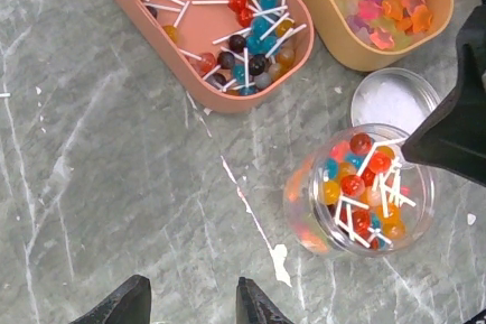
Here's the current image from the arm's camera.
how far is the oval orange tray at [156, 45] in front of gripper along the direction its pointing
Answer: about 254 millimetres
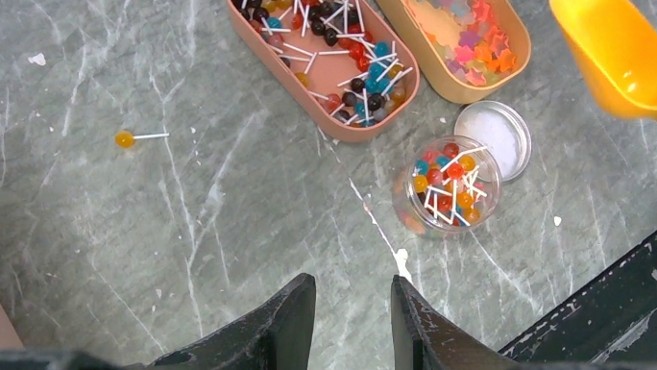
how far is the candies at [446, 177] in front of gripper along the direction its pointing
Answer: about 184 millimetres
